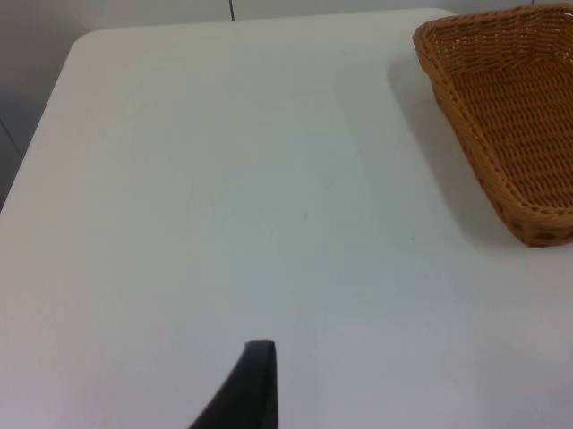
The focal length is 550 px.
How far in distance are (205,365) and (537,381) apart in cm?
24.2

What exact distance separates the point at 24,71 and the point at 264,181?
1.525 ft

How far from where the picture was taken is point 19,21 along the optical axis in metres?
0.73

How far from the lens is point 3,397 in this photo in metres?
0.41

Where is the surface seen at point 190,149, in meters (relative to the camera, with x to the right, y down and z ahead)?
(-0.105, -0.079, 0.581)

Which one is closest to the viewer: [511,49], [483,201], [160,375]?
[160,375]

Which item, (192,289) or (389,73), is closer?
(192,289)

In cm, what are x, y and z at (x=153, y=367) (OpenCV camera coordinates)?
(-10.3, 10.9, 41.7)

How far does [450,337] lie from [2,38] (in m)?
0.69

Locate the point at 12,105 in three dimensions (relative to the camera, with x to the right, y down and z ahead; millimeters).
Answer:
(-417, -179, 834)

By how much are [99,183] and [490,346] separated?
0.39 m

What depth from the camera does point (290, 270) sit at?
47.1 cm

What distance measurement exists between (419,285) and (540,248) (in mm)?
113

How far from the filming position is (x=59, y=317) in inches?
17.72

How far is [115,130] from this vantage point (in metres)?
0.61

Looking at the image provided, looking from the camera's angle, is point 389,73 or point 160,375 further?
point 389,73

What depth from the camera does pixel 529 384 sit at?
39.6 cm

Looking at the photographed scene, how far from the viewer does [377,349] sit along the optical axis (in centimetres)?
41.9

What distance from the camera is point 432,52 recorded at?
1.883 ft

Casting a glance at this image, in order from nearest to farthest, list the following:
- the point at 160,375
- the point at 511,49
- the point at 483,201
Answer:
the point at 160,375
the point at 483,201
the point at 511,49

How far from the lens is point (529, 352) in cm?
41.2

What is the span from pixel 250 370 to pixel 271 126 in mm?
492
